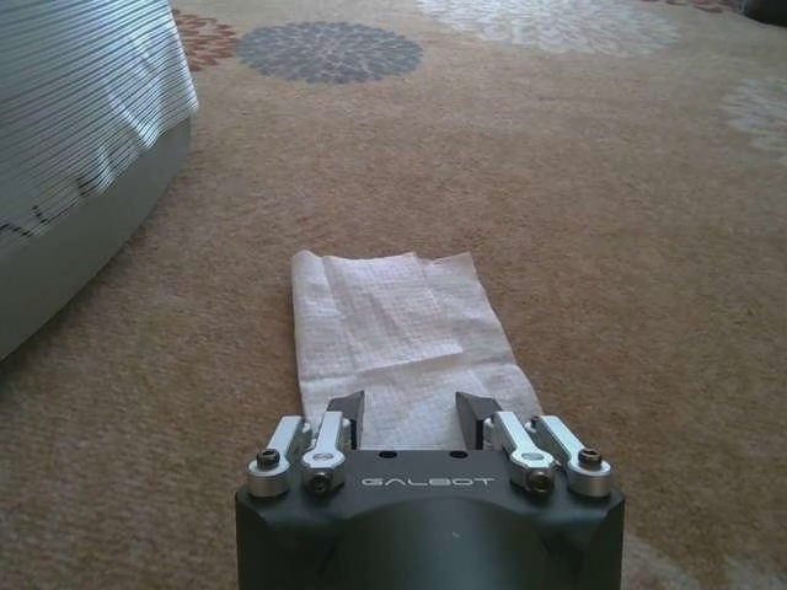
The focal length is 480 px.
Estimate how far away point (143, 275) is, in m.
0.29
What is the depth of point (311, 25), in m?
0.70
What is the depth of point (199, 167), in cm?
38.9
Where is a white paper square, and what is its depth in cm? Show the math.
Pixel: (400, 336)
Endpoints: (295, 349), (510, 349)
Size in pixels = 510 - 295 = 215 px
Physical size ≈ 11.7 cm
Depth = focal length × physical size / size in pixels = 480 × 11.7 / 215 = 26.1 cm
